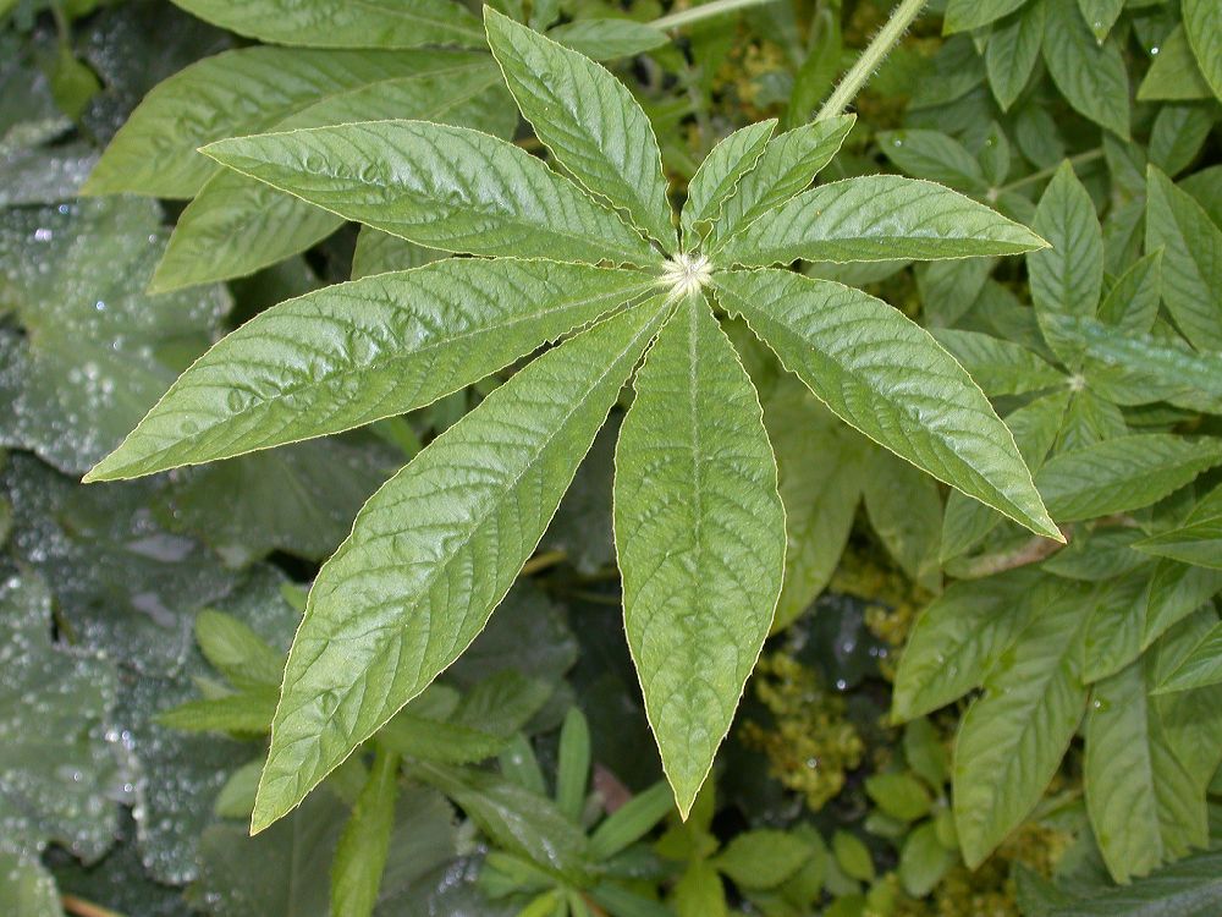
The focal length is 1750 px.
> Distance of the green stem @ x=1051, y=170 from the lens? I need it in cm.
About 41.4 cm.
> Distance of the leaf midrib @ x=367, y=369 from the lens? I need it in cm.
About 28.9 cm.
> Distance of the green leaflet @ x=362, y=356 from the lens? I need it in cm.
About 28.9 cm.
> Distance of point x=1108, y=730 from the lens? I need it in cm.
About 40.0 cm.
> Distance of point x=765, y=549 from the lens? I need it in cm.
About 27.7 cm.
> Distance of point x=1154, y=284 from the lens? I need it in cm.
About 35.8 cm.
